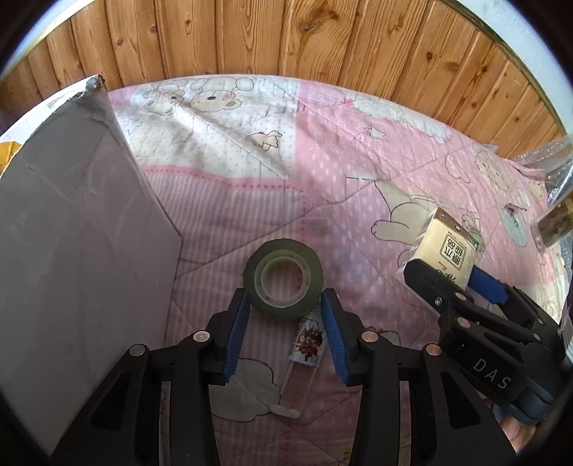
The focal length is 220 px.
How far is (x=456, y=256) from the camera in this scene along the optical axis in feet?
0.402

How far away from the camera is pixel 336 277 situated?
135 mm

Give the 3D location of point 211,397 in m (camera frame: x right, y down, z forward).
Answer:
(-0.040, 0.089, 0.096)

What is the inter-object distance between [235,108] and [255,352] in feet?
0.745

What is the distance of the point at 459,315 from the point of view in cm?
7.6

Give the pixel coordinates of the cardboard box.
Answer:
[83, 233]

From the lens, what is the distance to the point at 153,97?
212mm

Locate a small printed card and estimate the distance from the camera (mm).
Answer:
[308,342], 111 mm

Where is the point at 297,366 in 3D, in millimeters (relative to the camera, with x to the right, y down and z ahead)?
(8, 71, 109)

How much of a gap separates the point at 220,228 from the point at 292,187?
60mm

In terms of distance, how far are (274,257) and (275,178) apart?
0.220 feet

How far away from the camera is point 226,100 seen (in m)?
0.212

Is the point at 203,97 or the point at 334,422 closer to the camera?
the point at 334,422

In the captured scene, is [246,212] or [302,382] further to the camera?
[246,212]

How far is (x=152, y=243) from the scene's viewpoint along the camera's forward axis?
100 mm

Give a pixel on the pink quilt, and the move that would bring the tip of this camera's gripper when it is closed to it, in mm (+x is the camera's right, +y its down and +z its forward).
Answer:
(322, 162), offset (33, -99, 46)

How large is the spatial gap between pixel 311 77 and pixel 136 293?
0.319 meters

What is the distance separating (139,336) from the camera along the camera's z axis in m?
0.081

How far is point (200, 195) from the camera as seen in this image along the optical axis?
15.1 centimetres

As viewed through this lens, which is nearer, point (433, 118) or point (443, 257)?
point (443, 257)

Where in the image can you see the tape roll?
[283,277]
